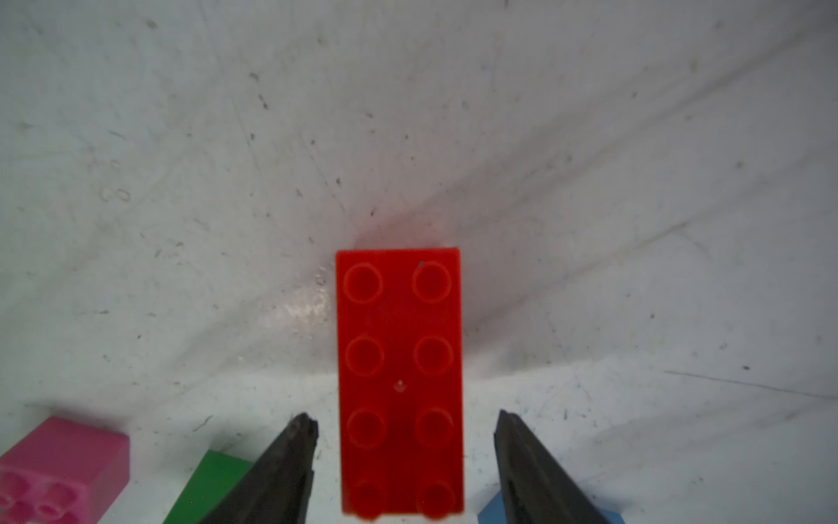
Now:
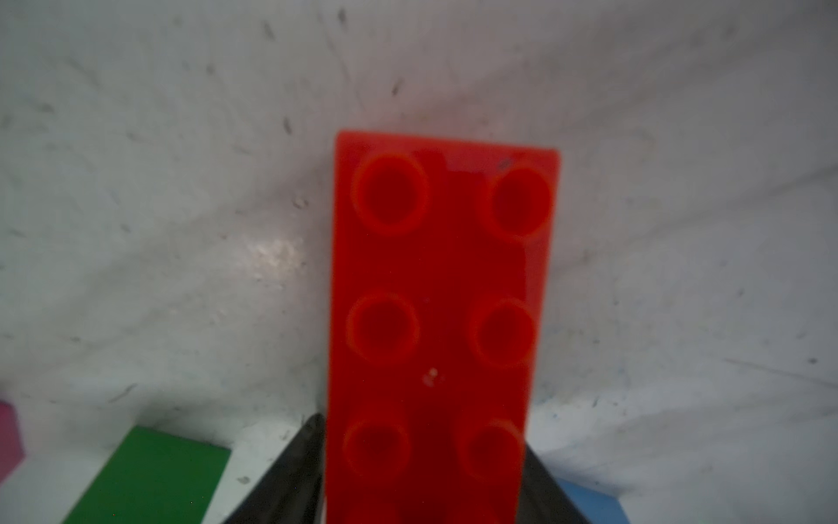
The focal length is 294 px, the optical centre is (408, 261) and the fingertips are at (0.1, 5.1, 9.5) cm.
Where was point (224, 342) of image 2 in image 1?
[273, 379]
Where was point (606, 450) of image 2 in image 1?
[591, 462]
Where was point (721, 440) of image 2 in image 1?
[697, 448]
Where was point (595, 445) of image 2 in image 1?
[579, 456]
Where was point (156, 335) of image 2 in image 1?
[228, 377]
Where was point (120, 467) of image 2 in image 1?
[196, 486]
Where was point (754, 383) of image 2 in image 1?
[703, 391]
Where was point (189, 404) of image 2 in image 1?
[247, 430]
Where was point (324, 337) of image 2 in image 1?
[336, 366]
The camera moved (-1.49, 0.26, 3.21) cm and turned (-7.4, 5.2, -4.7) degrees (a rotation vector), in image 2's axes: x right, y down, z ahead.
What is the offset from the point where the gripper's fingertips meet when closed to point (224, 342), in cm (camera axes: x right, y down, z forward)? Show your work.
Match in image 1: (273, 379)
Lens distortion: small
Corrected for the turn = (273, 379) rotated by (7.4, -5.2, 4.7) degrees = (238, 329)
Disparity in x = 238 − 224 = 14 px
Pixels from centre = 238 − 408 = -170 px
Depth = (focal length × move right − pixels from centre × move ahead) / disparity = (294 × (-1.49) − (-170) × 3.21) / 14 = (-438.06 − (-545.7)) / 14 = 107.64 / 14 = 7.7 cm
Right of the camera = (x − centre x) × depth / focal length = (224 − 408) × 7.7 / 294 = -4.8 cm
Down from the camera = (y − centre y) × depth / focal length = (342 − 261) × 7.7 / 294 = 2.1 cm
From the fingertips = (right, down, depth) − fingertips = (-4.8, 2.1, 7.7) − (0.1, 5.1, 9.5) = (-4.9, -3.0, -1.8) cm
Between the fingers? no
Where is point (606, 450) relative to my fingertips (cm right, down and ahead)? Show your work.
Match in image 1: (591, 462)
Lens distortion: small
Corrected for the turn = (591, 462) rotated by (7.4, -5.2, 4.7) degrees = (531, 414)
Disparity in x = 531 − 606 = -75 px
Pixels from centre = 531 − 408 = 123 px
Depth = (focal length × move right − pixels from centre × move ahead) / disparity = (294 × (-1.49) − 123 × 3.21) / (-75) = (-438.06 − 394.83) / (-75) = -832.89 / (-75) = 11.1 cm
Right of the camera ≈ 7.5 cm
Down from the camera ≈ 6.7 cm
From the fingertips = (right, down, depth) − fingertips = (7.5, 6.7, 11.1) − (0.1, 5.1, 9.5) = (7.4, 1.6, 1.6) cm
Between the fingers? no
